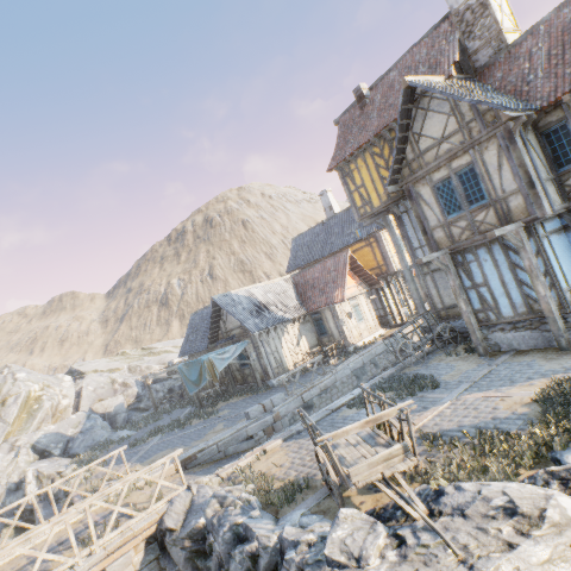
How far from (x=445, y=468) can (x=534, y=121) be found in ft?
35.4

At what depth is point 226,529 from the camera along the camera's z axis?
25.8 ft

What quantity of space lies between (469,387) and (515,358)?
2.45m

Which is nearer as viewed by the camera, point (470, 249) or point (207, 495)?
point (207, 495)

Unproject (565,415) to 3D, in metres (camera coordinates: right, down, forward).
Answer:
(5.68, 2.70, 8.33)

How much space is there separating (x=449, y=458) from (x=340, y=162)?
14.8 meters

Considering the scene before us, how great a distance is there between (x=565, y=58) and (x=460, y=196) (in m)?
4.45

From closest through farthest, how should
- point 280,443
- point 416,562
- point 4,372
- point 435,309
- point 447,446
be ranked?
1. point 416,562
2. point 447,446
3. point 280,443
4. point 435,309
5. point 4,372

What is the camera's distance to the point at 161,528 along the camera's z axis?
923cm

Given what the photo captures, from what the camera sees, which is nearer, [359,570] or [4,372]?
[359,570]

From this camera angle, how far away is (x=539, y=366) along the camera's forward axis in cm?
1164

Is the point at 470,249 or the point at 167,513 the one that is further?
the point at 470,249

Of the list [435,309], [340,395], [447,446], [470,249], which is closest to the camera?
[447,446]

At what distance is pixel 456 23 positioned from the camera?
51.3 ft

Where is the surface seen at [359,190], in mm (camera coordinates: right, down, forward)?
(3549, -4589, 19323)

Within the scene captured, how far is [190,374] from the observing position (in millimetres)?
21757

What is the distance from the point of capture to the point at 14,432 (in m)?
23.3

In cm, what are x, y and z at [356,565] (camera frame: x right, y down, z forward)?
(101, 408, 551)

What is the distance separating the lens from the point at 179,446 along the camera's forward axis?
16.2 m

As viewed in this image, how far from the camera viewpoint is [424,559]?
17.0 ft

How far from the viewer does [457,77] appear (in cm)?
1521

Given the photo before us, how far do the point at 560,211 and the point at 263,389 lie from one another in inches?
637

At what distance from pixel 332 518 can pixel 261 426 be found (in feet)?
29.7
